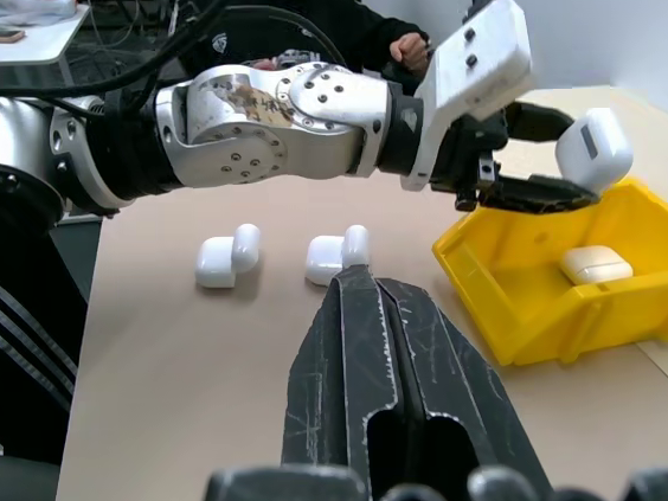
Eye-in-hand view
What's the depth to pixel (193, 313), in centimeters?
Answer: about 33.9 centimeters
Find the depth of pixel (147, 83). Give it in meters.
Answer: about 0.251 meters
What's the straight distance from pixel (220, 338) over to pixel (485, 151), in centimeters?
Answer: about 20.9 centimeters
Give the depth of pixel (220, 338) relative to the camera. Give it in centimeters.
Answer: about 32.3 centimeters
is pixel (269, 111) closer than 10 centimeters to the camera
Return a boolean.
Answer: false
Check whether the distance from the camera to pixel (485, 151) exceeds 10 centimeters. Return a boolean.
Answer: true
